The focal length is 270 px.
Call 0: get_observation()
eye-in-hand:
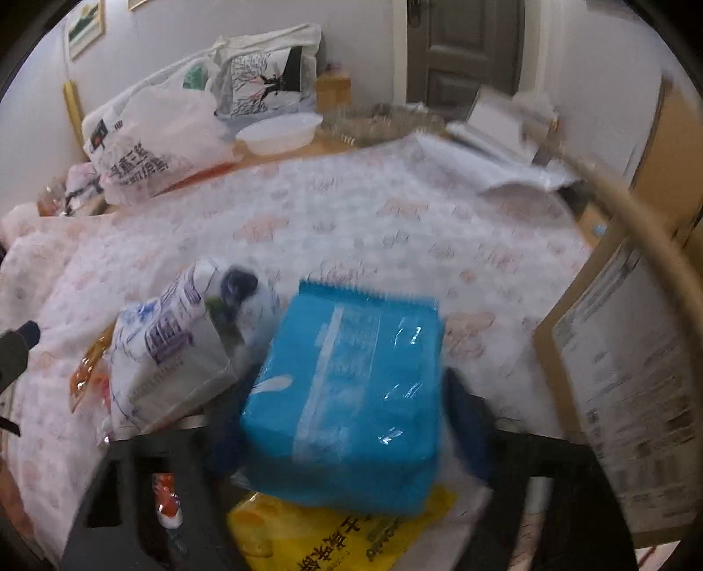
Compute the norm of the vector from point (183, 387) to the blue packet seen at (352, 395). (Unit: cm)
7.5

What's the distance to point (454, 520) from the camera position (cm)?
9.2

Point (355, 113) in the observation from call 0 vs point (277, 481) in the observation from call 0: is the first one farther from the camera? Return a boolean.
true

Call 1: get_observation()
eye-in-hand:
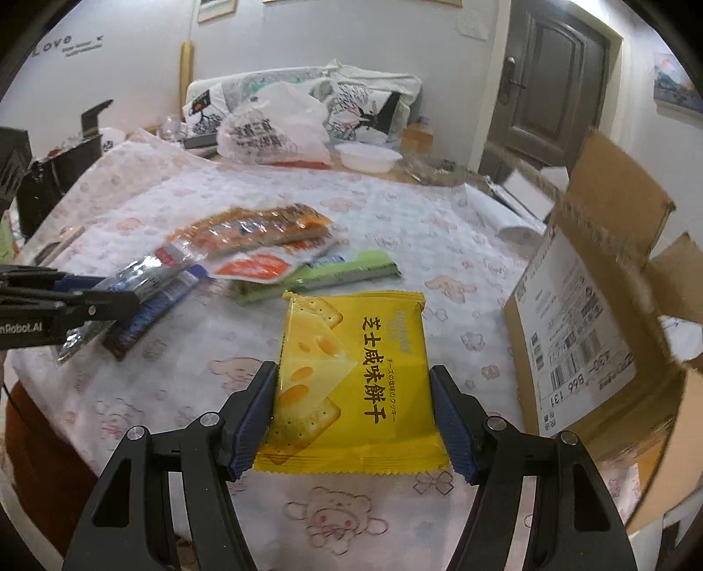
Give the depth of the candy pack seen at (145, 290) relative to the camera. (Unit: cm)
15.0

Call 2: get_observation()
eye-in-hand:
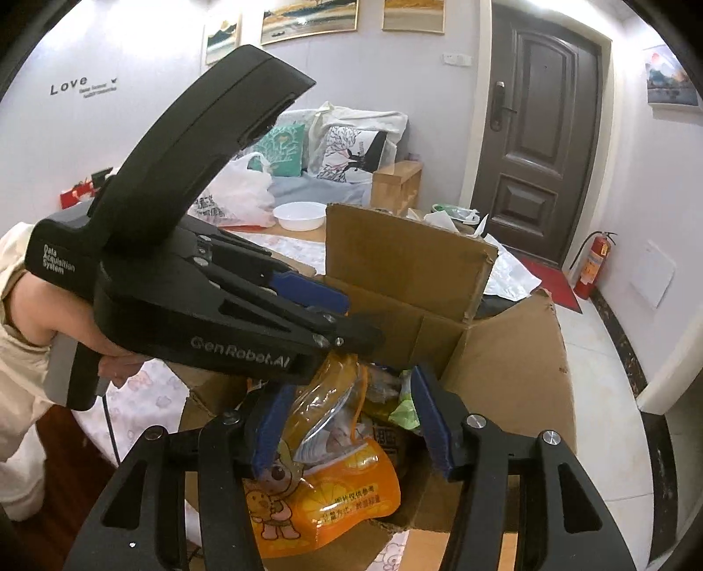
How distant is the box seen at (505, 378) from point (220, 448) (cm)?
13.6

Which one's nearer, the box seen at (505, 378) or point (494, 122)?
box seen at (505, 378)

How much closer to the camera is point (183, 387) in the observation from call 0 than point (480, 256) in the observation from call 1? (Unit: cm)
19.6

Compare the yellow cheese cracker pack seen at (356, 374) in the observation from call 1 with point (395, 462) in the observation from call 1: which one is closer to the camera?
point (395, 462) in the observation from call 1

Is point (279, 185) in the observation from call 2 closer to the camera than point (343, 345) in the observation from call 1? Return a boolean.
false

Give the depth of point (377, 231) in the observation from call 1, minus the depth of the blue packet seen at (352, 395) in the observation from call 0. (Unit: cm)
21.9

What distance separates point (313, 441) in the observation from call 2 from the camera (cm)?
12.0

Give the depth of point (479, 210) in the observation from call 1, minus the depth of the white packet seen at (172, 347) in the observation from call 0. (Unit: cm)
27.7

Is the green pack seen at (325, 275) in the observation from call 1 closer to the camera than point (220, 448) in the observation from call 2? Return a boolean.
false

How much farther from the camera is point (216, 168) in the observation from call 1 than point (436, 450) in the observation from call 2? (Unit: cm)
37.4

